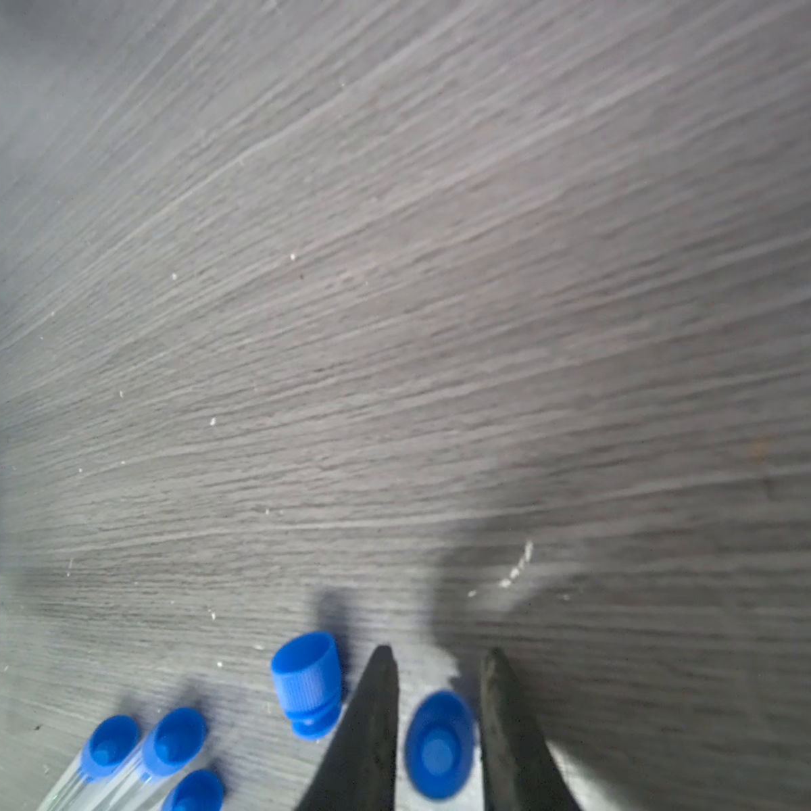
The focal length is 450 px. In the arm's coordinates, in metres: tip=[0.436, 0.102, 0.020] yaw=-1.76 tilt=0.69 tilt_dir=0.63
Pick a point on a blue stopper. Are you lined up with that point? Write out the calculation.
Blue stopper: at (438, 744)
Where the gripper would land if it went straight down: (474, 652)
Gap right in the picture ~ -0.001 m
Gap up in the picture ~ -0.011 m
Picture right, in the arm's axes = (cos(yaw), sin(yaw)) = (cos(-1.76), sin(-1.76)) = (-0.188, -0.982)
Picture up, in the arm's axes = (-sin(yaw), cos(yaw)) = (0.982, -0.188)
Move = gap right * picture right + gap up * picture up = -0.001 * (-0.188, -0.982) + (-0.011) * (0.982, -0.188) = (-0.011, 0.003) m
Goal = tip + move = (0.436, 0.102) + (-0.011, 0.003) = (0.425, 0.105) m
Distance to move = sqrt((-0.011)**2 + 0.003**2) = 0.011 m
Lined up (within 0.02 m)? 0.011 < 0.02, so yes
